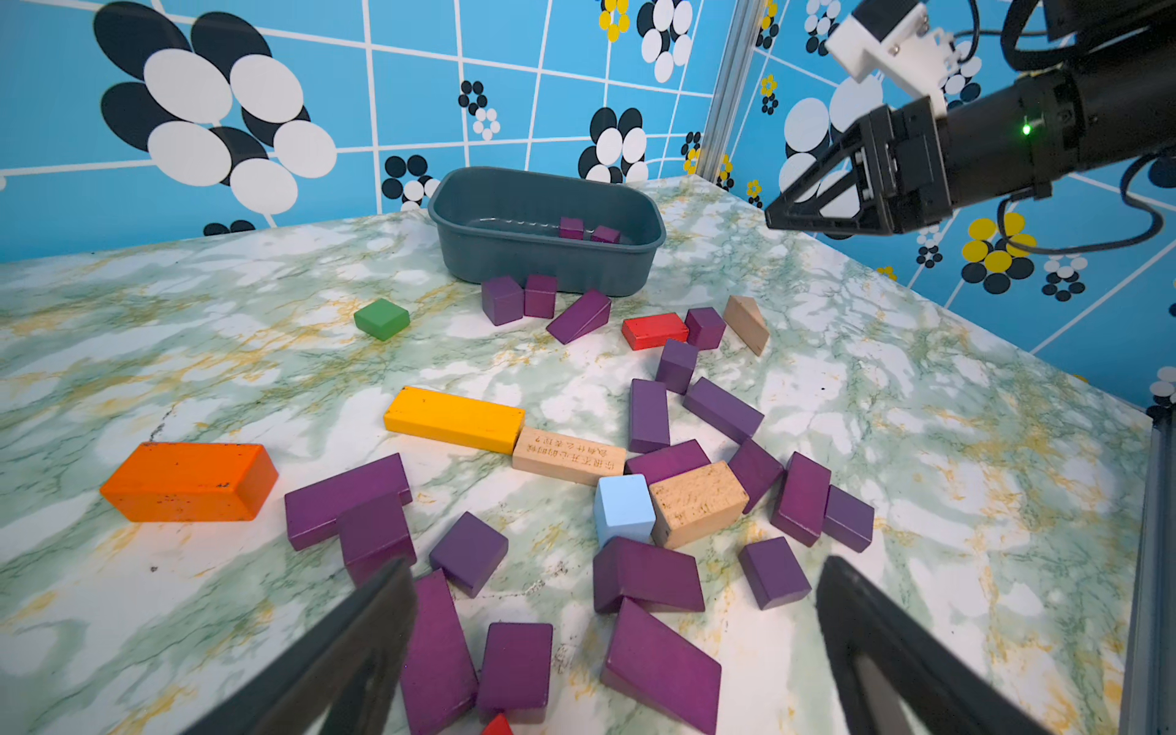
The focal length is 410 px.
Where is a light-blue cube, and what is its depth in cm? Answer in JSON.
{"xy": [622, 493], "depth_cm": 24.9}
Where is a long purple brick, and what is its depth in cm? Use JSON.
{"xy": [798, 516], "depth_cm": 27.5}
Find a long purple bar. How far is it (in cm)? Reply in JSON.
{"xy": [680, 457], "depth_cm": 29.6}
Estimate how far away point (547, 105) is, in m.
0.595
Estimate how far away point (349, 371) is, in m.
0.323
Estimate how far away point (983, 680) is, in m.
0.063
